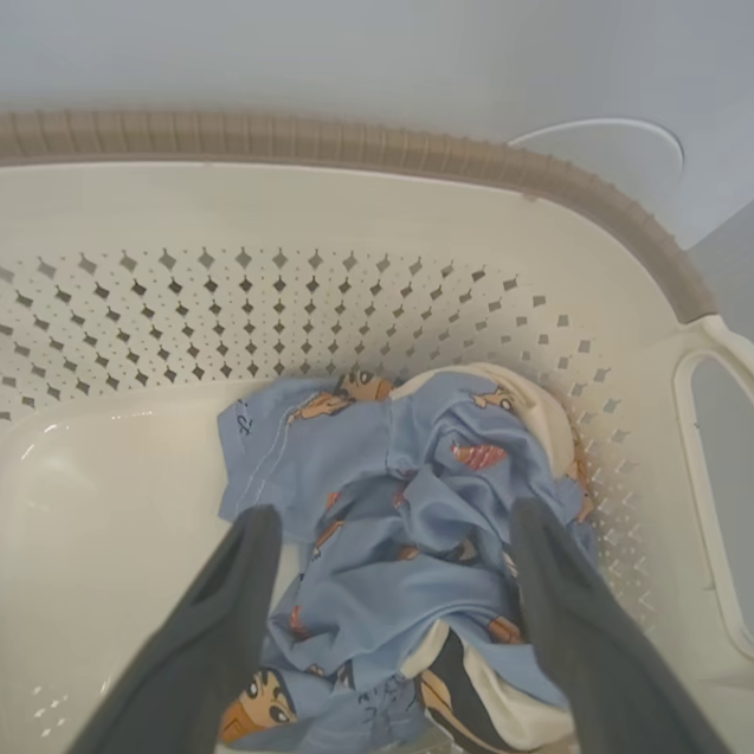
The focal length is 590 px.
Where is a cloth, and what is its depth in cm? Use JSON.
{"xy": [394, 469], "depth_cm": 20.1}
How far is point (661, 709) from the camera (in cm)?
6.7
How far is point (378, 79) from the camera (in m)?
0.161
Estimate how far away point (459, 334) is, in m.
0.244
